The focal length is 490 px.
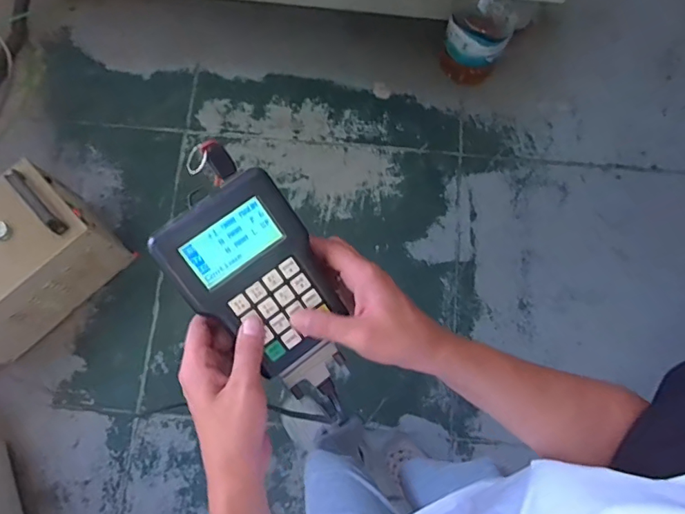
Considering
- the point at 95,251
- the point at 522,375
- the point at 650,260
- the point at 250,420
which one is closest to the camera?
the point at 250,420

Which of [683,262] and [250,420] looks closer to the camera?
[250,420]

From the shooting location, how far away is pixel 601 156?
165.2 cm

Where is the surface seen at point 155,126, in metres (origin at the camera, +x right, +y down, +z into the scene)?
(-0.625, -0.436, 1.634)

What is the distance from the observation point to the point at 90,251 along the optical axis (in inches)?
50.07

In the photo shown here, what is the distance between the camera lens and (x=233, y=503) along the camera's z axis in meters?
0.350

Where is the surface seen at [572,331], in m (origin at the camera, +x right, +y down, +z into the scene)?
(0.706, 0.228, 1.501)

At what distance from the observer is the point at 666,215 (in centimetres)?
160.5

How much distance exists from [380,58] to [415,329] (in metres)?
1.471

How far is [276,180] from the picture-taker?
1.612 meters

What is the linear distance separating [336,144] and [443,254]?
0.503 meters

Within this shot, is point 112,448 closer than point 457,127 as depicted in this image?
Yes

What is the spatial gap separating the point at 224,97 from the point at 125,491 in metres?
1.255

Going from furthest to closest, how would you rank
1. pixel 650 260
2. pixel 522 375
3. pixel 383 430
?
1. pixel 650 260
2. pixel 383 430
3. pixel 522 375

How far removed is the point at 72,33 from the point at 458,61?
1332 mm

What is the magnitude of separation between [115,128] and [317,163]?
68.9 cm

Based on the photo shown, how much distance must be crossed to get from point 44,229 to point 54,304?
263 mm

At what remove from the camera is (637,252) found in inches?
62.35

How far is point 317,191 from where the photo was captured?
162.2 cm

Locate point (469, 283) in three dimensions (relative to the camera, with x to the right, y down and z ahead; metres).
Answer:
(0.400, 0.083, 1.531)

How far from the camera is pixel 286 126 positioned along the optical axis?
1643 millimetres

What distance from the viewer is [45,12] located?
66.06 inches
